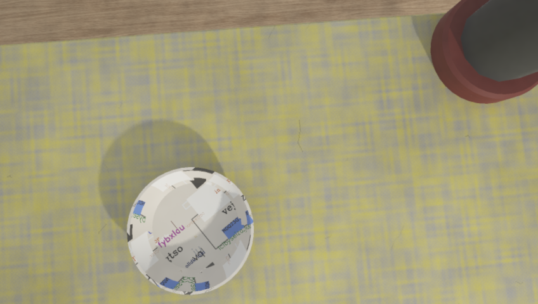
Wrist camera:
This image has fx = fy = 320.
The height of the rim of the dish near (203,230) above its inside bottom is 2 centimeters.
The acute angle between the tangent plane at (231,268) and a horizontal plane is 66 degrees.
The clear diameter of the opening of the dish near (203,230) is 9 centimeters.
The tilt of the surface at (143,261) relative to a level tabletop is 69 degrees.
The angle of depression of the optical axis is 86 degrees.
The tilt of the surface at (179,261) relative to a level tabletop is 0 degrees.
